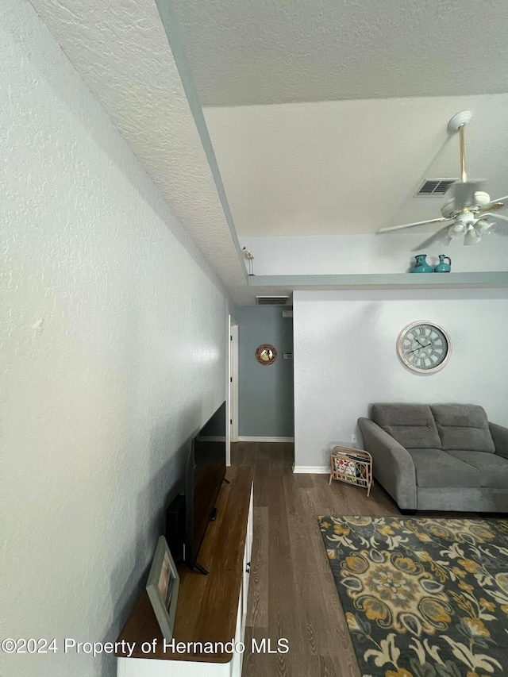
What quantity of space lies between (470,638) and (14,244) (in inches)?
104

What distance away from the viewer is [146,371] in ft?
3.80

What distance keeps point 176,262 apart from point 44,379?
1.04 meters

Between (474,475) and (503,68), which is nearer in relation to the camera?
(503,68)

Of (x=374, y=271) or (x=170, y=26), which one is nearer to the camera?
(x=170, y=26)

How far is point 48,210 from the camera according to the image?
65cm

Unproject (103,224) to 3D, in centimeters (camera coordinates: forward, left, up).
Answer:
(87, 48, 37)

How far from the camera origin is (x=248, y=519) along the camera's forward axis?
5.70 feet

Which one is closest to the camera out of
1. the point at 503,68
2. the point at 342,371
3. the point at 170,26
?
the point at 170,26

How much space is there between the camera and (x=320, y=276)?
131 inches

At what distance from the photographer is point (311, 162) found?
2170 millimetres

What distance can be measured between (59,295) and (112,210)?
0.40 metres

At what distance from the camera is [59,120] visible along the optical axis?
0.69 metres

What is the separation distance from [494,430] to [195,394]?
11.6 feet

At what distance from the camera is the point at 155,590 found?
32.0 inches

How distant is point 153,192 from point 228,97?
2.96 ft

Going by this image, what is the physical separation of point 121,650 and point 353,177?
3.10m

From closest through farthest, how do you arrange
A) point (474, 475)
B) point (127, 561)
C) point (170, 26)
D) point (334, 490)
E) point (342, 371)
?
1. point (170, 26)
2. point (127, 561)
3. point (474, 475)
4. point (334, 490)
5. point (342, 371)

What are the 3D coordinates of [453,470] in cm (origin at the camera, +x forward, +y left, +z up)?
(260, -191, -126)

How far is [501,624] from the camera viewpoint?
5.09 ft

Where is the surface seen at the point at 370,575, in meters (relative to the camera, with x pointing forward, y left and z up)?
(1.89, -0.81, -1.65)

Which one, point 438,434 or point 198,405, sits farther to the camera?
point 438,434

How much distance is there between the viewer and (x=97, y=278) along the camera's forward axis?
83 cm
